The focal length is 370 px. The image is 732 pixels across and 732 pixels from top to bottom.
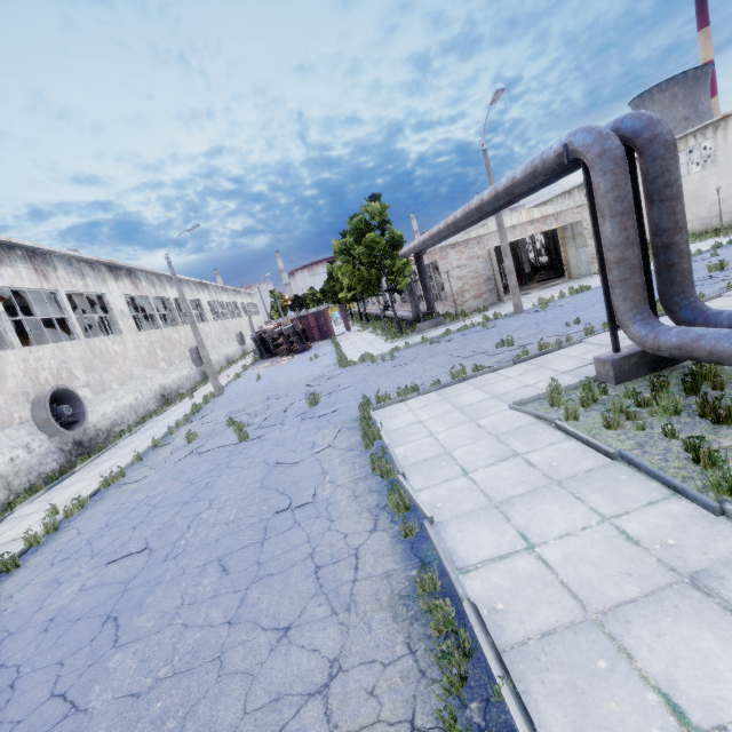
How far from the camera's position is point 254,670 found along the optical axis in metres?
3.94

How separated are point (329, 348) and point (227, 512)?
76.8ft

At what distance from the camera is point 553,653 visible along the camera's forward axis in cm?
324

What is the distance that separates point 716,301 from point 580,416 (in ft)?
29.4

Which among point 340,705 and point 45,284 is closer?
point 340,705

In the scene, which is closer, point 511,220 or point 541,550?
point 541,550

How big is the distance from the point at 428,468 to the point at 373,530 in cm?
179

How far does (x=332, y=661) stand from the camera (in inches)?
149

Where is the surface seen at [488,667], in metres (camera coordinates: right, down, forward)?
(1.10, 2.71, 3.29)

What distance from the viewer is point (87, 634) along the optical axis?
528cm

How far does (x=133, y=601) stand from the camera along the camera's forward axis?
18.7 ft

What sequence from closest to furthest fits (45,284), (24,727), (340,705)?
(340,705) → (24,727) → (45,284)

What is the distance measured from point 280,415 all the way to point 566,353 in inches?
391

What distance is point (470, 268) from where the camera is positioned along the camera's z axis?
2608 cm

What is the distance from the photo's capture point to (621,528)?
170 inches

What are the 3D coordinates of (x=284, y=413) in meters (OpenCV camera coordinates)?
(-3.11, 1.81, 13.92)

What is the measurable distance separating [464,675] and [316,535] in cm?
322

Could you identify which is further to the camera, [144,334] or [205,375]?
[205,375]

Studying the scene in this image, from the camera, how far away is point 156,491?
397 inches

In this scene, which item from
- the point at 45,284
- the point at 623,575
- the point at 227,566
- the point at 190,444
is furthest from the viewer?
the point at 45,284

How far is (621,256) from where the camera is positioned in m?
7.02

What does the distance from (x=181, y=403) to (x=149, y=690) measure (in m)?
23.4

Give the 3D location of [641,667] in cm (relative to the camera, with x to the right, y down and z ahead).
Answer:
(222, 243, 296)
